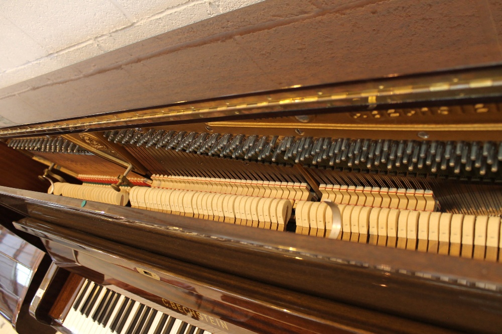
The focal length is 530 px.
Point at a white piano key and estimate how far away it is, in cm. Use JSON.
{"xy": [74, 312], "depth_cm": 125.9}
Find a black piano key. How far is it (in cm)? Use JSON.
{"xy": [119, 314], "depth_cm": 116.7}
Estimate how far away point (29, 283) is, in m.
1.31
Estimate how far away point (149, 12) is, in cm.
122.1
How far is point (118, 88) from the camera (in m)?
1.23
